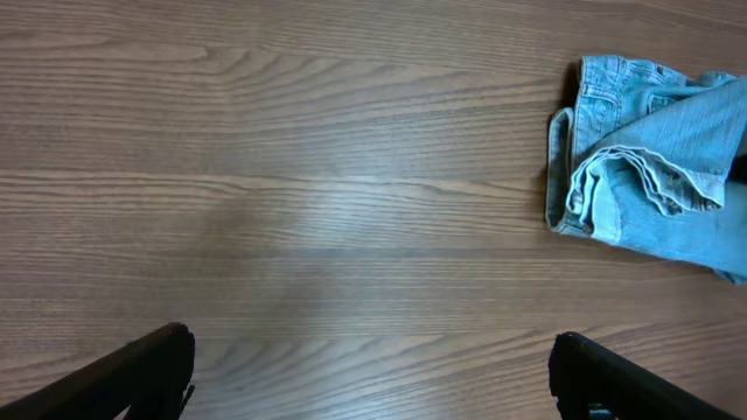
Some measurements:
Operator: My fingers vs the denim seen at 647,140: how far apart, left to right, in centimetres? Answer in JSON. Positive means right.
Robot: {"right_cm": 29.6}
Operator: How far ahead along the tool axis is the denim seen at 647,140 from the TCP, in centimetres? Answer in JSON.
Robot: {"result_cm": 33.2}
